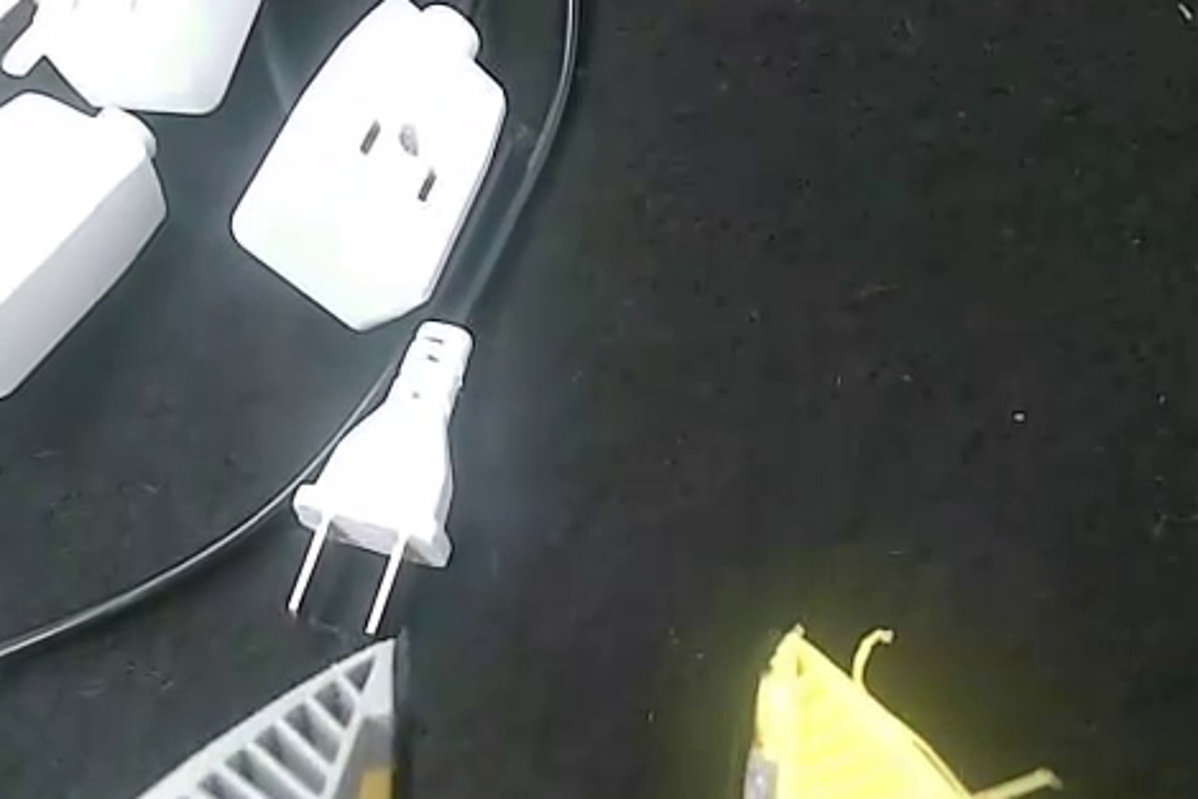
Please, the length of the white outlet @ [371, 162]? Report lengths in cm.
5.7

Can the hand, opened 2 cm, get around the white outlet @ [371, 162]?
No.

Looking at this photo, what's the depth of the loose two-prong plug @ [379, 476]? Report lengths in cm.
17.7

